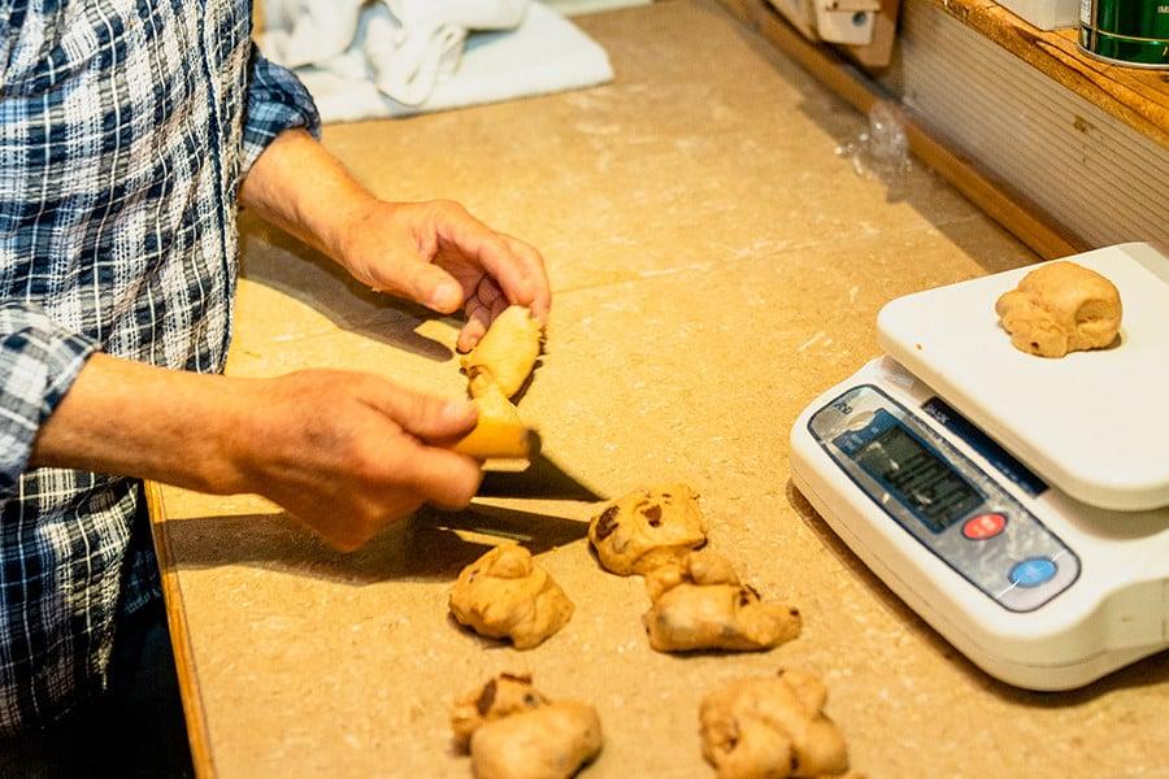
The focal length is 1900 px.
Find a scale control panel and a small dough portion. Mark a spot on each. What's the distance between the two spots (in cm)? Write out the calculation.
Scale control panel: at (948, 494), depth ≈ 86.3 cm
Small dough portion: at (712, 609), depth ≈ 84.9 cm
Difference in the image plane ≈ 11.9 cm
Depth difference = 86.3 − 84.9 = 1.4 cm
Distance = √(difference in the image plane² + depth difference²) = √(11.9² + 1.4²) = 12.0 cm
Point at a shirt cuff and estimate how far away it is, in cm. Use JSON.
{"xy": [274, 108], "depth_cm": 116.1}
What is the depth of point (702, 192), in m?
1.238
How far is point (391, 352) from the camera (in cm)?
109.5
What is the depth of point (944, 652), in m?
0.855
